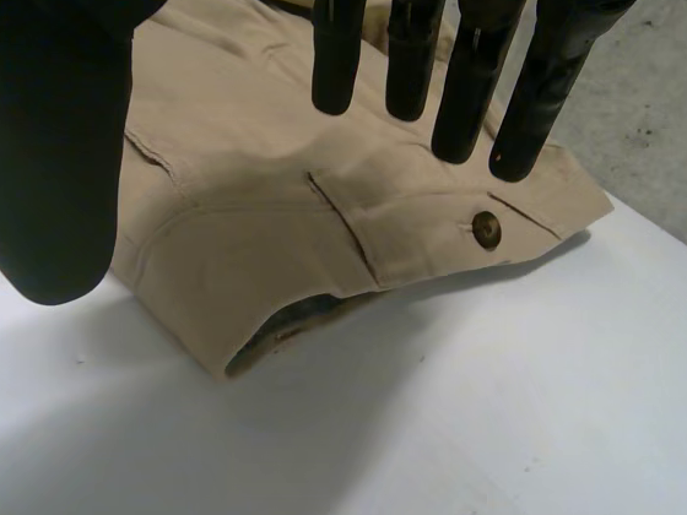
**Question:** At what distance from the camera does the spot at column 645, row 336 appear?
**Answer:** Looking through the camera, the spot at column 645, row 336 is about 11.3 in away.

**Question:** If you stretched a string from the spot at column 552, row 471 straight to the spot at column 119, row 451, how long would it be?
**Answer:** A string stretched from the spot at column 552, row 471 to the spot at column 119, row 451 would measure 5.4 in.

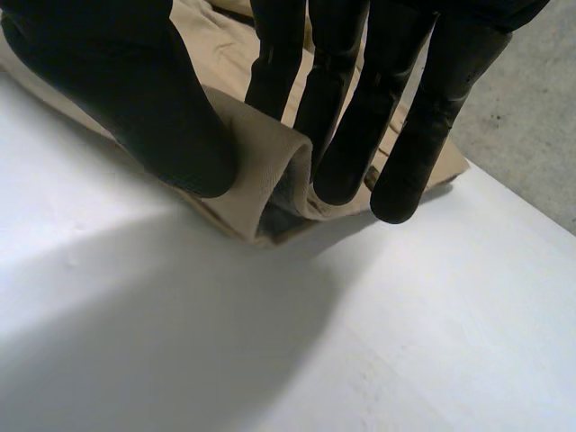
**Question:** At what distance from the camera does the spot at column 174, row 316 appear?
**Answer:** Looking through the camera, the spot at column 174, row 316 is about 4.7 in away.

**Question:** If you stretched a string from the spot at column 73, row 349 straight to the spot at column 60, row 384, how long would it be?
**Answer:** A string stretched from the spot at column 73, row 349 to the spot at column 60, row 384 would measure 0.4 in.

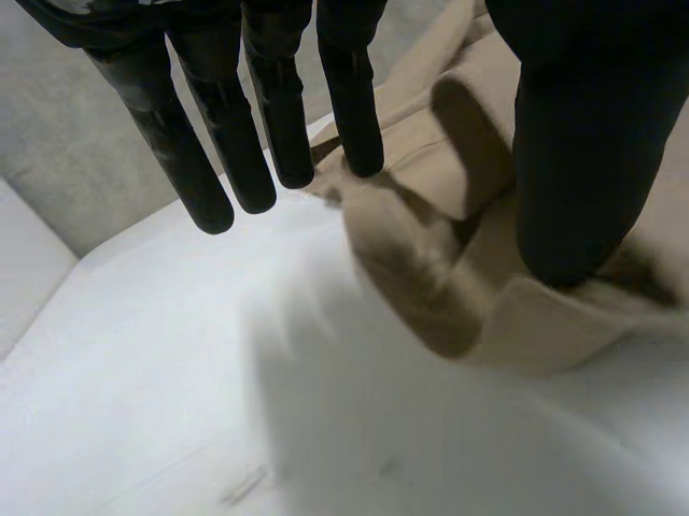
**Question:** At what distance from the camera does the shorts at column 452, row 289 appear?
**Answer:** Looking through the camera, the shorts at column 452, row 289 is about 7.0 in away.

**Question:** If you stretched a string from the spot at column 26, row 221 straight to the shorts at column 452, row 289, how long would it be?
**Answer:** A string stretched from the spot at column 26, row 221 to the shorts at column 452, row 289 would measure 24.3 in.

